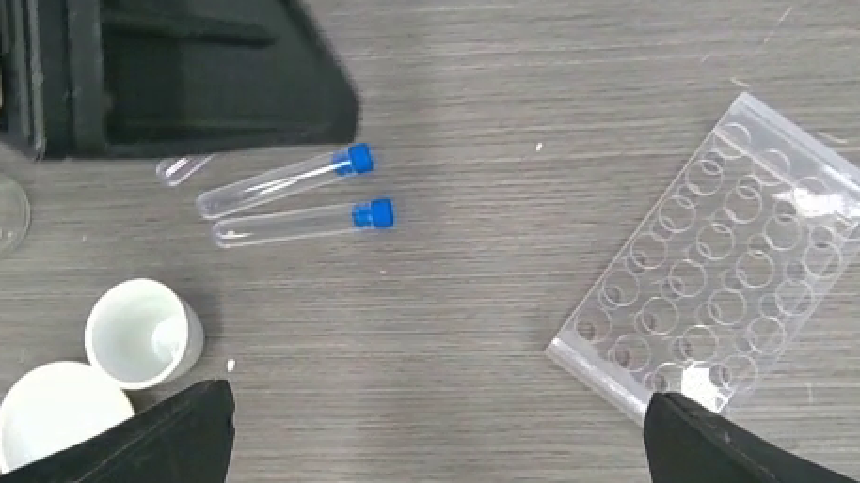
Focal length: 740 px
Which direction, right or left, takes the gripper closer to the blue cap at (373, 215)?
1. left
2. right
1. left
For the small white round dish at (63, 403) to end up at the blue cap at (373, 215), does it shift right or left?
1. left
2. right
2. right
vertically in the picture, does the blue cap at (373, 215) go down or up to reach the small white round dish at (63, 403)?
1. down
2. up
1. down
